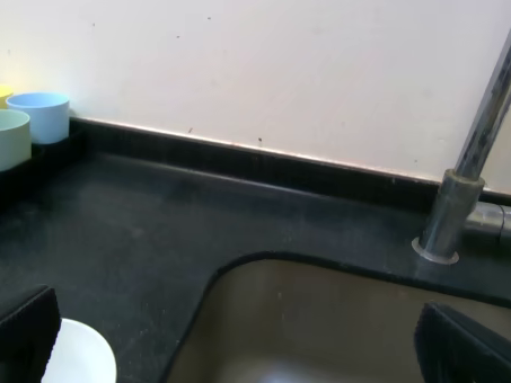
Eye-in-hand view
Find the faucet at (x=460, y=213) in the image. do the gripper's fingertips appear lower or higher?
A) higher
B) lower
B
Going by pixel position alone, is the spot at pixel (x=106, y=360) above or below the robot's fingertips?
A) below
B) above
A
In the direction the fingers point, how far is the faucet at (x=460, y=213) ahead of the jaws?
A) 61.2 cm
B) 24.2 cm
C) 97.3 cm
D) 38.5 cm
B
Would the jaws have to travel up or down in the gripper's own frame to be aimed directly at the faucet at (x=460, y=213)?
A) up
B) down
B
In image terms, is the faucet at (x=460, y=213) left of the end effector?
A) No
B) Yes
A
